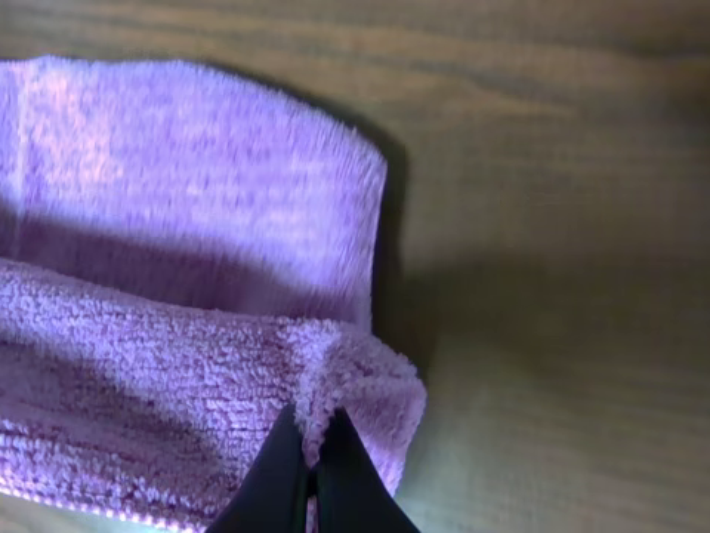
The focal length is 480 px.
How far from the camera would you say the surface at [459, 475] is, in cm?
Answer: 15.3 centimeters
Who is nearer to the camera, the surface at [512, 230] or the surface at [358, 471]?
Answer: the surface at [358, 471]
What's the distance from my viewpoint to the surface at [503, 234], in cm?
Answer: 16.1 centimeters
From where this photo was taken, how far away is the surface at [280, 372], in cm?
Answer: 14.7 centimeters
how far is it the surface at [197, 221] to the surface at [459, 475]
[cm]
Answer: 12.5 centimeters
how far away is the surface at [512, 230] from the surface at [280, 372]
[cm]
Answer: 8.7 centimeters
Estimate the camera's range to the surface at [197, 221]. [cm]
Answer: 17.6 centimeters
Give me the range from the camera to the surface at [701, 319]. [cm]
Answer: 14.9 centimeters
